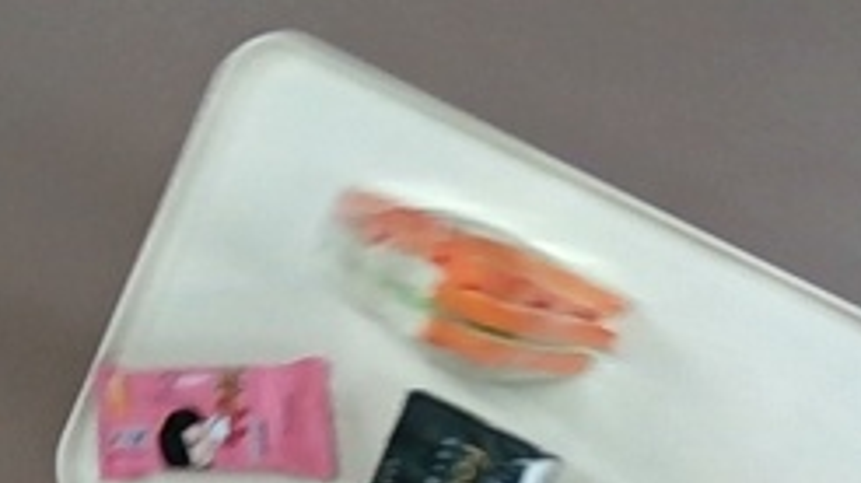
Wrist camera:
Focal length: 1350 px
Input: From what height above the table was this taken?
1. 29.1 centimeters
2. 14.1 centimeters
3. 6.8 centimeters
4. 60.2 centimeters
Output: 4.
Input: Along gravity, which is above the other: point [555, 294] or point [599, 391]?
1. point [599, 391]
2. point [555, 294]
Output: 2.
